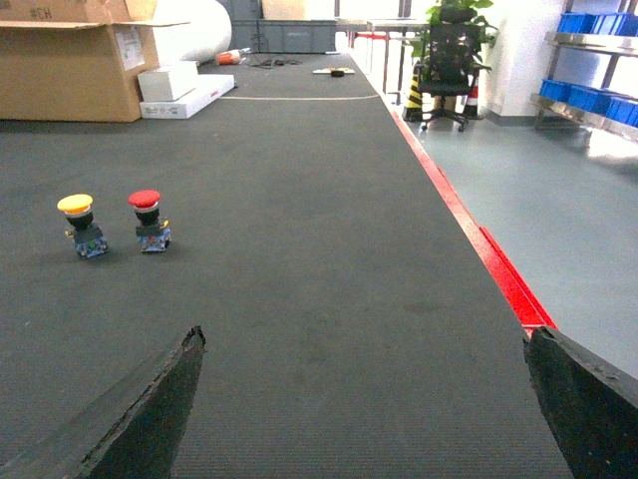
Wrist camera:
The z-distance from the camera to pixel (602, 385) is 3.0 in.
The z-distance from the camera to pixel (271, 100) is 55.8 in.
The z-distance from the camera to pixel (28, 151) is 36.2 in.
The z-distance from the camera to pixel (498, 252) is 21.8 in.
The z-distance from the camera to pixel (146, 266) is 20.0 in.
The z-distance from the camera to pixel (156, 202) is 20.0 in.
